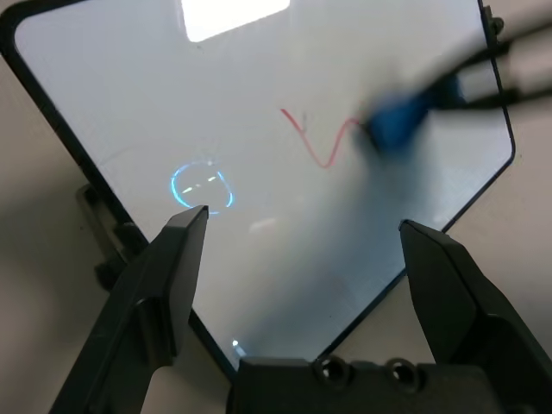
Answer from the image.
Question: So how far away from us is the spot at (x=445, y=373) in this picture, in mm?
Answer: Close to 60 millimetres.

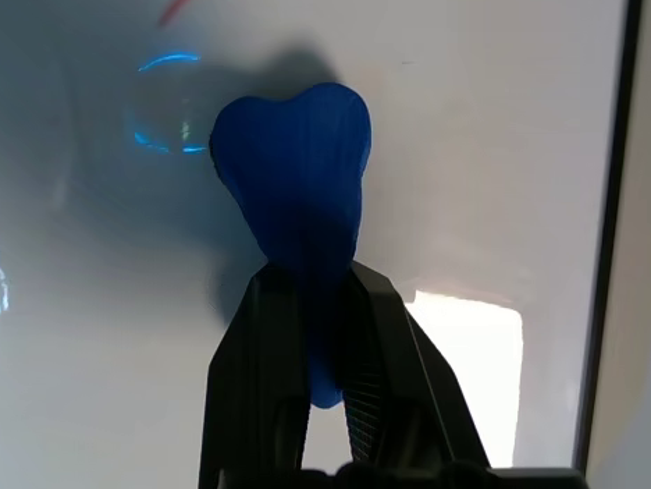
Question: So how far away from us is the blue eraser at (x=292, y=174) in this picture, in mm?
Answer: Close to 125 millimetres.

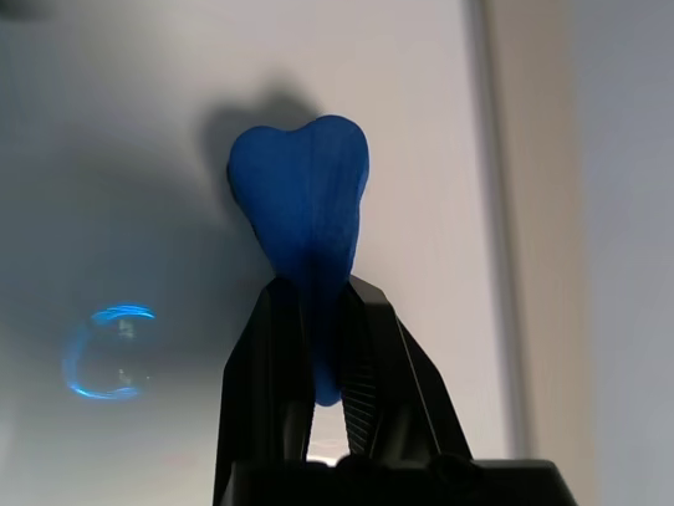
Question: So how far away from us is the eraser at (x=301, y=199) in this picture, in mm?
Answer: Close to 122 millimetres.

